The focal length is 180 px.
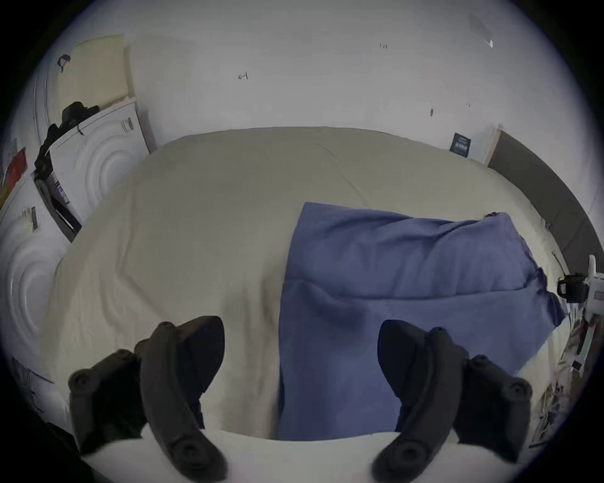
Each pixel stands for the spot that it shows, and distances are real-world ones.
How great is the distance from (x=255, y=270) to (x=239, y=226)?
8.2 centimetres

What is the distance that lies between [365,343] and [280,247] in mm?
151

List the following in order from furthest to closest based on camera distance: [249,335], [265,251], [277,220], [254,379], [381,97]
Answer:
[381,97] → [277,220] → [265,251] → [249,335] → [254,379]

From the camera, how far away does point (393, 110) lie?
0.66 metres

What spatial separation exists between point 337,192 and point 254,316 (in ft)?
0.81

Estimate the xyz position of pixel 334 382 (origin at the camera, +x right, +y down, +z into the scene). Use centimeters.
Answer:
(3.0, 12.8, 12.9)

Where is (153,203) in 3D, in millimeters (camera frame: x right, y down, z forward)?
(-331, -86, 302)

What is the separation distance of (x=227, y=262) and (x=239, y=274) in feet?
0.08

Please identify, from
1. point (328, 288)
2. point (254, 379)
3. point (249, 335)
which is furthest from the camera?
point (328, 288)

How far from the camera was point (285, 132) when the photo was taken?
61.7 cm

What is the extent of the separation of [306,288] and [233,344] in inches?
3.81

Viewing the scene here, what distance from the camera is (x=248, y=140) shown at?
54.8 cm

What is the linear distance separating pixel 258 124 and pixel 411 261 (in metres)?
0.90

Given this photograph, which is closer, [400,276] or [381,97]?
[400,276]

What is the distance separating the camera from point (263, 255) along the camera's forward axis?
0.22 meters

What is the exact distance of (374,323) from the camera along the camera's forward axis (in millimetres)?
160

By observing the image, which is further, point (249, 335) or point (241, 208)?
point (241, 208)

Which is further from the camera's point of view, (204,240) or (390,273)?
(204,240)

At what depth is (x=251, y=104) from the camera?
67.0 cm

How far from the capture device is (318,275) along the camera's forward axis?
7.90 inches

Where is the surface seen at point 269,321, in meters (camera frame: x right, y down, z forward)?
(-0.034, 0.080, 0.167)

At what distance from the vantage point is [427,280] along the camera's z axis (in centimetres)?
19.0

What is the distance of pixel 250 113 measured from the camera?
27.78 inches
